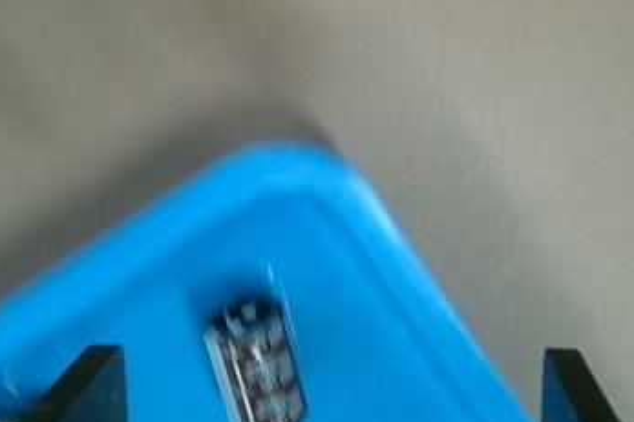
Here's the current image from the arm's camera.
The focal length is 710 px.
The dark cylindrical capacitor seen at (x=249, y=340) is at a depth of 9.8 inches.
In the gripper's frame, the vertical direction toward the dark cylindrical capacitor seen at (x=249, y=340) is down.
